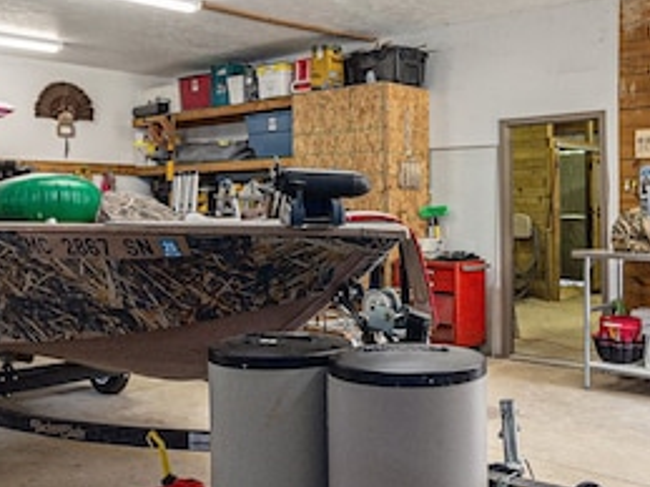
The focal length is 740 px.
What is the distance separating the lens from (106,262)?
312cm

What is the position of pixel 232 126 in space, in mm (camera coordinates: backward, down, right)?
(-8934, -1399, -1061)

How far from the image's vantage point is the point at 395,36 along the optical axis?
23.9ft

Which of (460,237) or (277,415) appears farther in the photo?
(460,237)

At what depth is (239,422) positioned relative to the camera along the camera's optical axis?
7.45 feet

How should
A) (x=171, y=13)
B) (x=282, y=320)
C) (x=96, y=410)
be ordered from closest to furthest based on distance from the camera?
1. (x=282, y=320)
2. (x=96, y=410)
3. (x=171, y=13)

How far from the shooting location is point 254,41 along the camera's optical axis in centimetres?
763

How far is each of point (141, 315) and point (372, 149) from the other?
13.2ft

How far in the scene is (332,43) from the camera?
761cm

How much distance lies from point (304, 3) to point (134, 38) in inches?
86.5

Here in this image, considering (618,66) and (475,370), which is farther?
(618,66)

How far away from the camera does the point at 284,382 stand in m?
2.21

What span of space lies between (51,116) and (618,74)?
6.27 meters

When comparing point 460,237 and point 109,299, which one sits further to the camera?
point 460,237

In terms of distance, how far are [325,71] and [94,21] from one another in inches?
83.6

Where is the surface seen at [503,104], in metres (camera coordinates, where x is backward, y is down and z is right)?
(-6.42, -1.24, 1.60)

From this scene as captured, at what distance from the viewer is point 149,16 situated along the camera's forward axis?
21.7 ft

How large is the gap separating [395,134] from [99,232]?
407 centimetres

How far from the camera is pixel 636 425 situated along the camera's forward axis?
174 inches

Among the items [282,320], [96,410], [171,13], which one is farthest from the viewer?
[171,13]

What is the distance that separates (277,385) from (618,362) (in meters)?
3.78

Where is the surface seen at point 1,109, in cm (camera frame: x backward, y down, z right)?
(-745, -130, -305)

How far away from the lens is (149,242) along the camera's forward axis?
3000 mm
